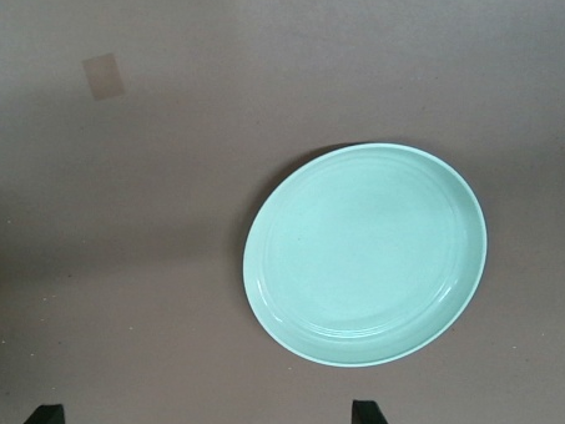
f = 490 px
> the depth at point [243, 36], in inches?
approx. 13.8 in
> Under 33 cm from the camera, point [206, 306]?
no
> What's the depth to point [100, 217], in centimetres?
approx. 38.1 cm
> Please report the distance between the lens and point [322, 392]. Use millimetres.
approx. 464 mm
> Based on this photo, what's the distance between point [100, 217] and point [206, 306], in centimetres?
approx. 11.9 cm
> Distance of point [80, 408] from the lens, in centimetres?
approx. 43.8 cm
